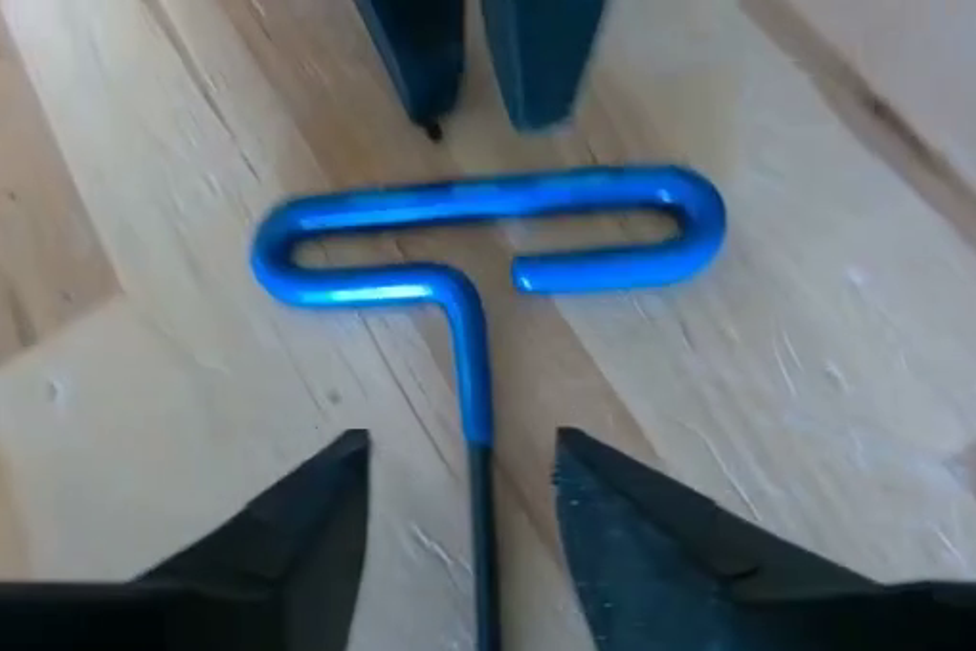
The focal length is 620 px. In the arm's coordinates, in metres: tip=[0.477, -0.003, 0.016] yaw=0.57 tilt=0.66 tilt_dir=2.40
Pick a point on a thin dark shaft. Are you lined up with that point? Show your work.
Thin dark shaft: pixel (479, 452)
Spot straight below the gripper: (483, 469)
Error right in the image ≈ -0.001 m
Error up in the image ≈ 0.003 m
Image right, in the arm's axes = (cos(yaw), sin(yaw)) = (cos(0.57), sin(0.57)) = (0.842, 0.540)
Image up, in the arm's axes = (-sin(yaw), cos(yaw)) = (-0.540, 0.842)
Move = error right × image right + error up × image up = -0.001 × (0.842, 0.540) + 0.003 × (-0.540, 0.842) = (-0.002, 0.002) m
Goal = tip + move = (0.477, -0.003) + (-0.002, 0.002) = (0.475, -0.001) m
Distance to move = √((-0.002)² + 0.002²) = 0.003 m
Lined up (within 0.02 m)? 0.003 < 0.02, so yes
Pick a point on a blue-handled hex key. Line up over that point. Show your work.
Blue-handled hex key: pixel (590, 190)
Spot straight below the gripper: (483, 469)
Error right in the image ≈ 0.026 m
Error up in the image ≈ 0.061 m
Image right, in the arm's axes = (cos(yaw), sin(yaw)) = (cos(0.57), sin(0.57)) = (0.842, 0.540)
Image up, in the arm's axes = (-sin(yaw), cos(yaw)) = (-0.540, 0.842)
Move = error right × image right + error up × image up = 0.026 × (0.842, 0.540) + 0.061 × (-0.540, 0.842) = (-0.011, 0.065) m
Goal = tip + move = (0.477, -0.003) + (-0.011, 0.065) = (0.466, 0.062) m
Distance to move = √((-0.011)² + 0.065²) = 0.066 m
Lined up already (within 0.02 m)? 0.066 ≥ 0.02, so no
